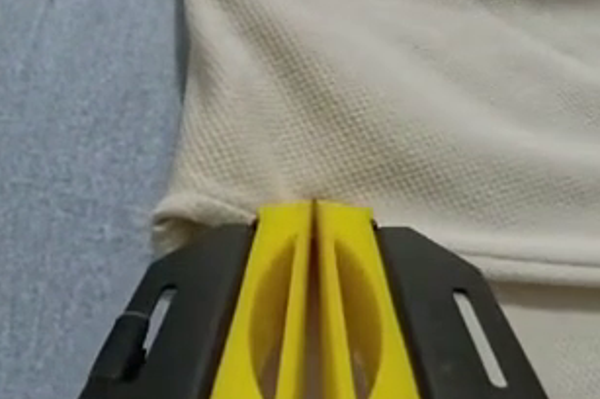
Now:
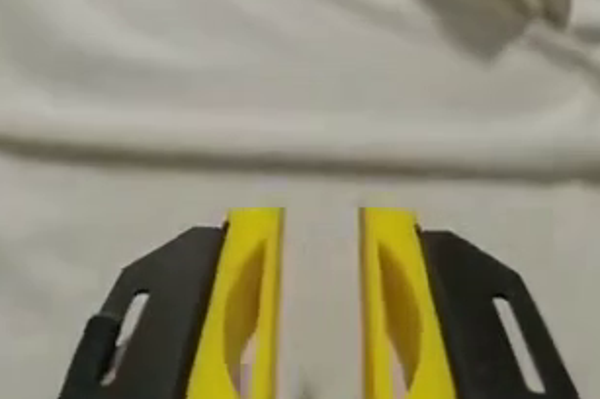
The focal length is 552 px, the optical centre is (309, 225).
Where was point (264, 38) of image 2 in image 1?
out of view
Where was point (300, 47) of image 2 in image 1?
out of view
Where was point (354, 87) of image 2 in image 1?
out of view
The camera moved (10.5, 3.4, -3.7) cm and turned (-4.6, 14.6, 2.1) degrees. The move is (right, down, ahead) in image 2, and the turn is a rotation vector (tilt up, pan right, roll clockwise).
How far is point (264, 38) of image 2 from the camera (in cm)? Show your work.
Match in image 1: out of view, so can't triangulate
Depth by eye ≈ 27.5 cm
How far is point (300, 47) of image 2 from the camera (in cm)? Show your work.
Match in image 1: out of view, so can't triangulate
Depth by eye ≈ 27.9 cm
